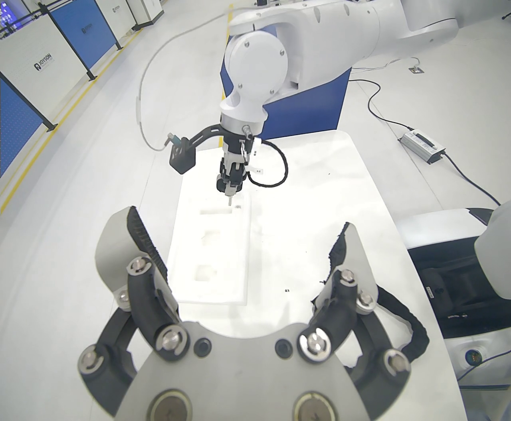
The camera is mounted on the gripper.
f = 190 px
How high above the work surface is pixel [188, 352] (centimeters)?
40.3
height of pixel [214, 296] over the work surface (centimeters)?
3.8
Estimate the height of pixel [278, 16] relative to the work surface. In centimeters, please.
40.5
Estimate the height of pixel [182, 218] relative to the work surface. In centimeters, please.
3.1
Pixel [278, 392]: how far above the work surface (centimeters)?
40.2
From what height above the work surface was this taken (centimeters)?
46.8
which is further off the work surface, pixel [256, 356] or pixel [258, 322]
pixel [256, 356]
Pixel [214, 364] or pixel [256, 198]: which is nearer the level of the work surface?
pixel [256, 198]
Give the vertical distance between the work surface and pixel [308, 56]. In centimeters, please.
36.0
